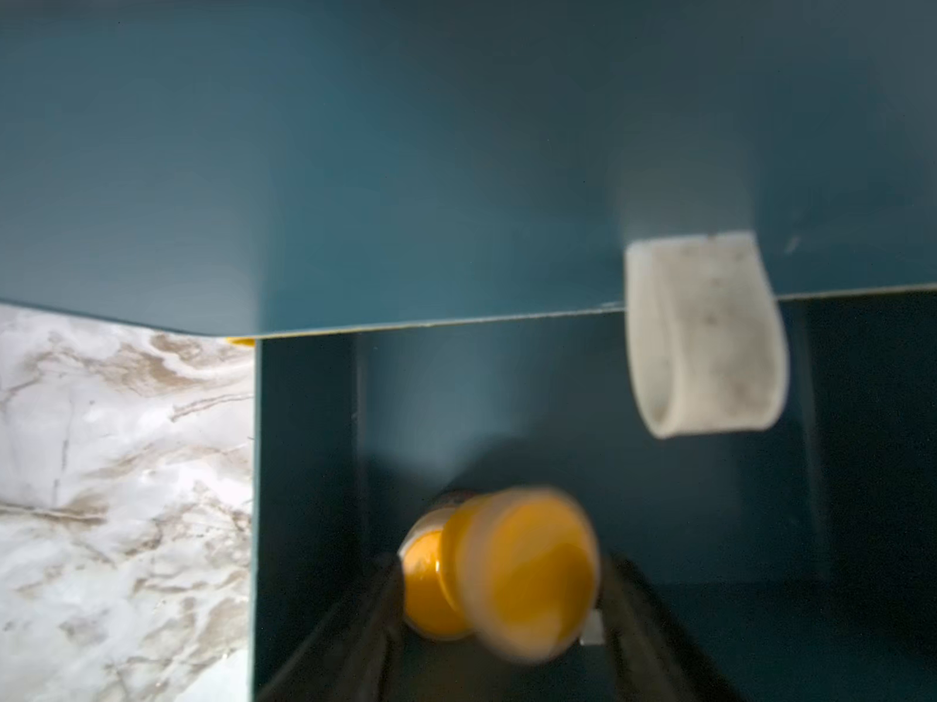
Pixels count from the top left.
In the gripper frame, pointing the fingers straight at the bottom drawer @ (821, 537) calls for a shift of 12.1 centimeters right and 3.9 centimeters down.
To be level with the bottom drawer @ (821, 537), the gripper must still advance 4.3 centimeters.
